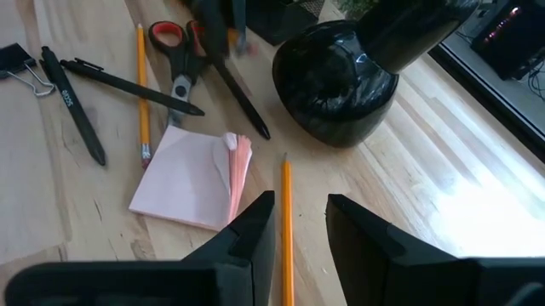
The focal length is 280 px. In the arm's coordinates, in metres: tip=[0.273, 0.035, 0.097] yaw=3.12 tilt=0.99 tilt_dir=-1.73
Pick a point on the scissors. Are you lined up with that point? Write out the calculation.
Scissors: at (178, 51)
Where the gripper would land if lowered vertically: (262, 265)
Gap right in the image: about -0.100 m
Gap up in the image: about 0.207 m
Image right, in the arm's axes = (cos(yaw), sin(yaw)) = (cos(3.12), sin(3.12)) = (-1.000, 0.022)
Image up, in the arm's axes = (-sin(yaw), cos(yaw)) = (-0.022, -1.000)
Move = gap right * image right + gap up * image up = -0.100 * (-1.000, 0.022) + 0.207 * (-0.022, -1.000) = (0.095, -0.209) m
New position = tip + move = (0.273, 0.035) + (0.095, -0.209) = (0.368, -0.174) m
Length of the move = sqrt(0.095^2 + (-0.209)^2) = 0.230 m
Lined up (within 0.02 m)? 0.230 >= 0.02, so no
